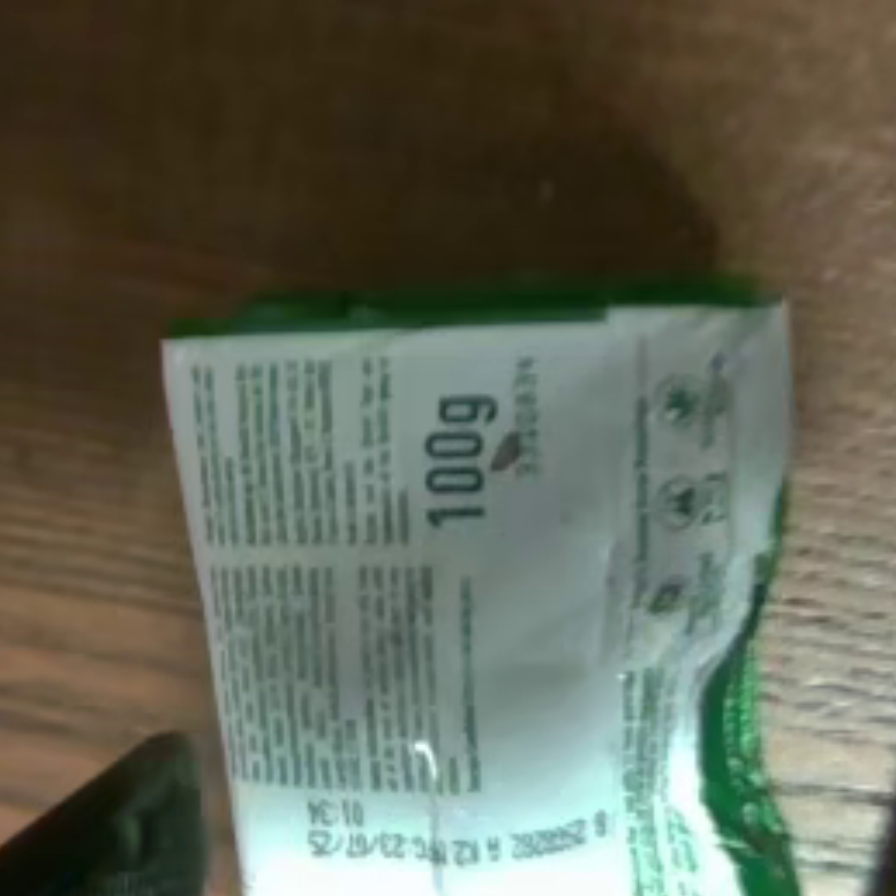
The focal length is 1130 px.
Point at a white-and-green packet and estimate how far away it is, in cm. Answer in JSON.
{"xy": [486, 475], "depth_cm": 9.4}
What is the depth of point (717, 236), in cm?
12.2
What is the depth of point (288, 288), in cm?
12.3
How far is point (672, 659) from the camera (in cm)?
9.9
